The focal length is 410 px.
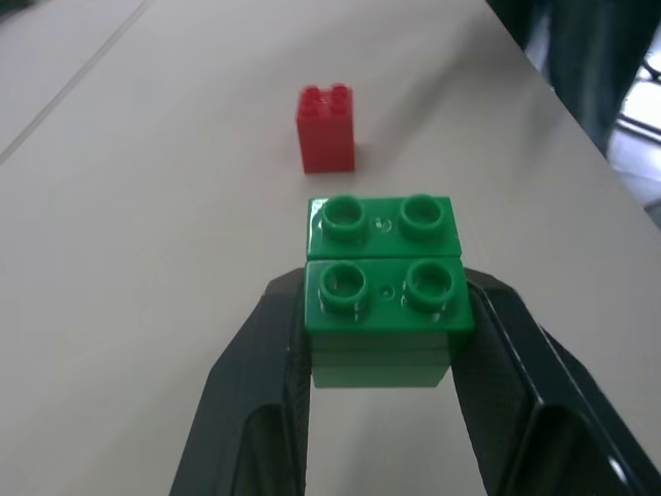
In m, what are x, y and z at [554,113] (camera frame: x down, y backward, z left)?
(-0.087, -0.255, -0.142)

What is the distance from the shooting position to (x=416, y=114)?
0.867ft

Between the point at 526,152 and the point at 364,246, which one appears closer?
the point at 364,246

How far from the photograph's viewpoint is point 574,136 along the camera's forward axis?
238 mm

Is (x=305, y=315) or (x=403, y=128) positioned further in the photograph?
(x=403, y=128)

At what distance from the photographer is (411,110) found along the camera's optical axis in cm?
26.8

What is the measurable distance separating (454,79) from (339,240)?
256 mm

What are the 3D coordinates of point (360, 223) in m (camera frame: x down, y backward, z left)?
(-0.005, -0.082, -0.006)

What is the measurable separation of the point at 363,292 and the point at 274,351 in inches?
0.73

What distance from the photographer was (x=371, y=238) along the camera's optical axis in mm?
84

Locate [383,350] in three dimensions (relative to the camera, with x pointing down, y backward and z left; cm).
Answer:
(2.0, -8.1, -1.1)

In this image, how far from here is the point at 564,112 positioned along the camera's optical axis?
0.26 metres

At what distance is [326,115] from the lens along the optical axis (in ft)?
0.70

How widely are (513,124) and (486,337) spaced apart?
219mm

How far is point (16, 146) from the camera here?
0.28m

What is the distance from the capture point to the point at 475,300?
0.257 ft

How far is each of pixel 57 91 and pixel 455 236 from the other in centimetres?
38.0

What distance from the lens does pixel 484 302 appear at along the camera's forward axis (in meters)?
0.08

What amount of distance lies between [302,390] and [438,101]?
0.821ft

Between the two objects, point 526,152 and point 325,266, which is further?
point 526,152
